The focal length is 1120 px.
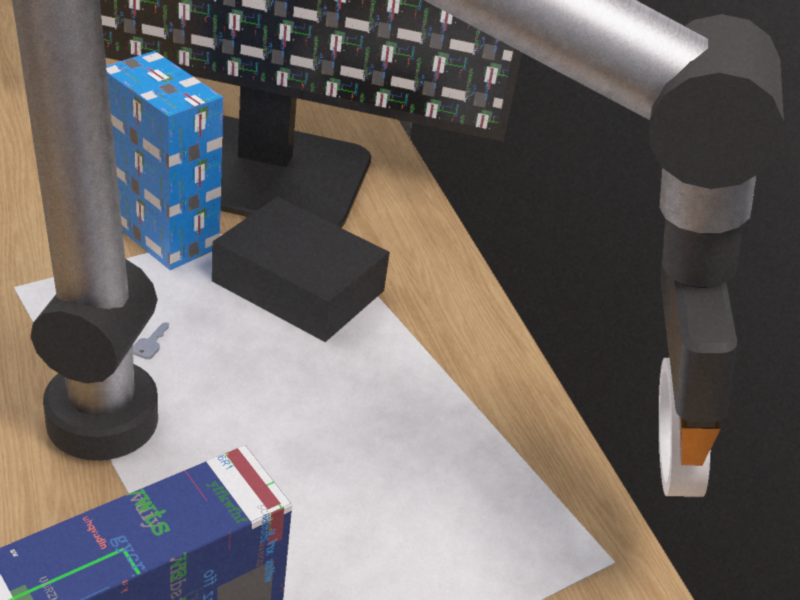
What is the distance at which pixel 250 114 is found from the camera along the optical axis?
3.860ft

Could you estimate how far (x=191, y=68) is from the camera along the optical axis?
114.6 cm

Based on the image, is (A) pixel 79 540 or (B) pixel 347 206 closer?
(A) pixel 79 540

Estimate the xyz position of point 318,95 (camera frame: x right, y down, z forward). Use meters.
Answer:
(-0.083, -0.208, 1.135)

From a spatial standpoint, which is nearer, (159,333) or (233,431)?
(233,431)

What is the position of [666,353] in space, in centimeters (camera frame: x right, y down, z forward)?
(33.5, 6.7, 140.4)

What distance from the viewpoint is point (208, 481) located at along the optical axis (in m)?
0.681

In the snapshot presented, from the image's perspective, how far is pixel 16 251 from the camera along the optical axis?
1.063m

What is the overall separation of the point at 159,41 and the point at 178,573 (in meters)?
0.654

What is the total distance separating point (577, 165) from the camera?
5.130 ft

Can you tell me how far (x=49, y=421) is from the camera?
86.6cm

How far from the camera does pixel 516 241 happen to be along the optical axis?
1.781 meters

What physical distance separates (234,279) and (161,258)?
0.081 meters

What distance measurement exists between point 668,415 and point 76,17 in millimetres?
480

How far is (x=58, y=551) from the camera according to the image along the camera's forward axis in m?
0.629

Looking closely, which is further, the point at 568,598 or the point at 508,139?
the point at 508,139

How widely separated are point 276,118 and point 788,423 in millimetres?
633
